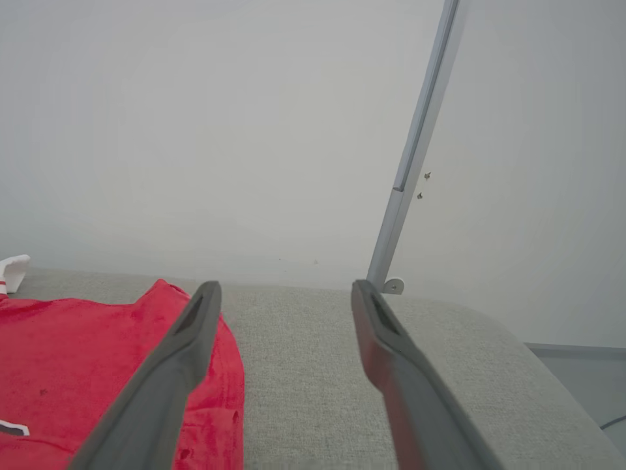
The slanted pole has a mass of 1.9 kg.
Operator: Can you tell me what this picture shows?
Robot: Two gripper fingers reach over a grey surface with a red cloth item on the left, in front of a plain pale wall with a slanted metal pole.
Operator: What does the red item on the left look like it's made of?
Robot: It looks like it's made of soft fabric.
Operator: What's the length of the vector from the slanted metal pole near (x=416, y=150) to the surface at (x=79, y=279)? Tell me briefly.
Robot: Close to 53.7 centimeters.
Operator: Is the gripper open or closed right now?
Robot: It is open.
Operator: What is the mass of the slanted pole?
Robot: The slanted pole has a mass of 1.9 kg.
